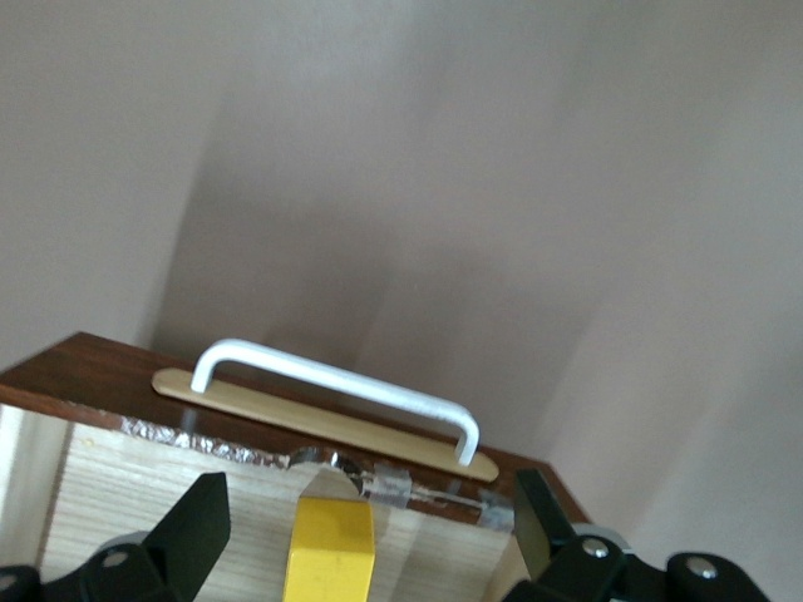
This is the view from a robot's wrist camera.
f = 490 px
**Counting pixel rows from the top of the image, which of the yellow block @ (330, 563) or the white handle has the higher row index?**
The yellow block

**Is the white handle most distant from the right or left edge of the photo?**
Right

